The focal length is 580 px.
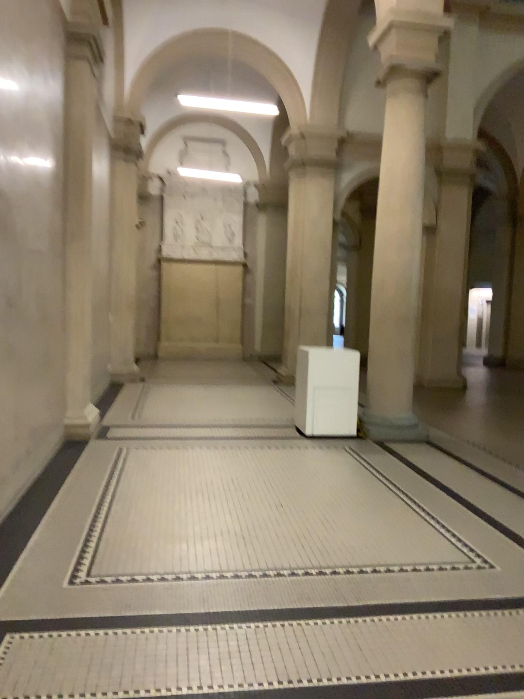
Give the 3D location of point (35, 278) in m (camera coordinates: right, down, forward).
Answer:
(-1.78, -0.54, 4.53)

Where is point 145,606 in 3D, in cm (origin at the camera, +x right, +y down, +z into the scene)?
(-58, 126, 281)

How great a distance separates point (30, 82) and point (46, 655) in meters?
3.56

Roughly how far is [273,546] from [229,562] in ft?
1.16

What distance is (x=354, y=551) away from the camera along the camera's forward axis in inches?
139

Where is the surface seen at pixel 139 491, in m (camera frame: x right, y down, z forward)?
(-0.95, 1.10, 4.43)

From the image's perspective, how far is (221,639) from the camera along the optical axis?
2.57 m

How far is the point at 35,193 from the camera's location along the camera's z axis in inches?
170

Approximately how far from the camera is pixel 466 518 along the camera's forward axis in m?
4.11

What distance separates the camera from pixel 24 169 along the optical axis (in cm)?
410

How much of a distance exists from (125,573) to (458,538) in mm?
2119

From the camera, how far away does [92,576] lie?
3104mm

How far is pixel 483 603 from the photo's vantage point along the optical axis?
2938 millimetres

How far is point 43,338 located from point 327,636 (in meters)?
3.38

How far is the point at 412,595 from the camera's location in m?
3.01

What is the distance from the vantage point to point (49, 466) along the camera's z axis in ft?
16.3

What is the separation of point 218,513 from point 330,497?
3.04ft
